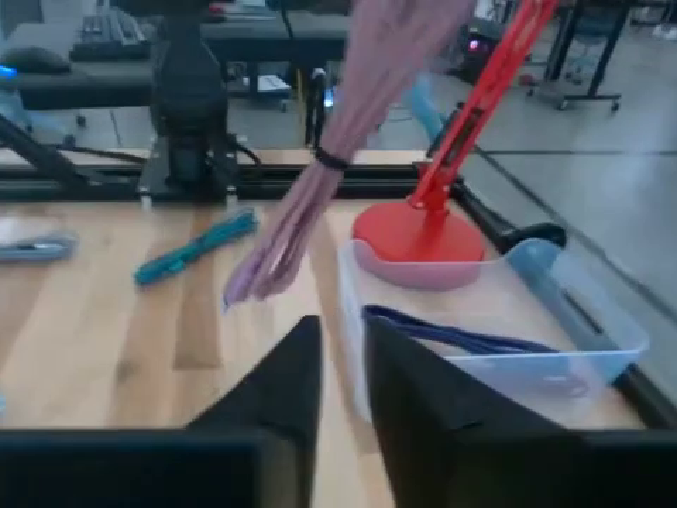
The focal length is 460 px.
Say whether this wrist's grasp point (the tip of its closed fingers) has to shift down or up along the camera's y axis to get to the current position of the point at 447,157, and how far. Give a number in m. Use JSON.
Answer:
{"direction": "up", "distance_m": 0.116}

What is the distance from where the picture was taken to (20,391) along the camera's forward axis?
312mm

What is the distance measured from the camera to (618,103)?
4.634m

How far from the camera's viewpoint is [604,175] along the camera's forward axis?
3140mm

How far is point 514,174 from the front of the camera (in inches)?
120.16

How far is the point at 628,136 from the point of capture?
3.845m

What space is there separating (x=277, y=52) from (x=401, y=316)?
0.693m

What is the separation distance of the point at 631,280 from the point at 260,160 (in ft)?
6.876

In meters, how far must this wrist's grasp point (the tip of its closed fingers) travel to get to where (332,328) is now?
0.301

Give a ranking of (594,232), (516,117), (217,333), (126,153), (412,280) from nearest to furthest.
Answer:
1. (217,333)
2. (412,280)
3. (126,153)
4. (594,232)
5. (516,117)

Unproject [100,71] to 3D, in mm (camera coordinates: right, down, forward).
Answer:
(-432, -332, 794)

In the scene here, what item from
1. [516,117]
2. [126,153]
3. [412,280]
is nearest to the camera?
[412,280]

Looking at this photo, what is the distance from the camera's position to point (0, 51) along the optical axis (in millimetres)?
750

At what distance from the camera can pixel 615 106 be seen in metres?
4.539

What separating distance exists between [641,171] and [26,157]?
3.678 m

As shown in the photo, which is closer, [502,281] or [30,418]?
[30,418]

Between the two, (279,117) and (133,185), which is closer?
(133,185)

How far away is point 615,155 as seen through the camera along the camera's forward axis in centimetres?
344.7

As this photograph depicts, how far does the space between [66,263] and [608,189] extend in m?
3.201

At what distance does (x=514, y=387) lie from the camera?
31.5cm

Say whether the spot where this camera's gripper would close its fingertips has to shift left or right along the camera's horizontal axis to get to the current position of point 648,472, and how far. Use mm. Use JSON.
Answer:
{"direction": "right", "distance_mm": 23}

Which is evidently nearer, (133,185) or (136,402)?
(136,402)

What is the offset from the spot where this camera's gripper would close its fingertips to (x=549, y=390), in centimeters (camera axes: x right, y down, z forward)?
(14.2, 7.4, 21.4)

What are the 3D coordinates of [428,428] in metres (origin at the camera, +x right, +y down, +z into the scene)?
(0.013, 0.025, 0.068)

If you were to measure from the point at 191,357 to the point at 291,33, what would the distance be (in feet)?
2.420

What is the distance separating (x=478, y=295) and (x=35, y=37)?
0.952 meters

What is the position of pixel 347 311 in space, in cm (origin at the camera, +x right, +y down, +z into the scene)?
(0.6, 4.5, 35.9)
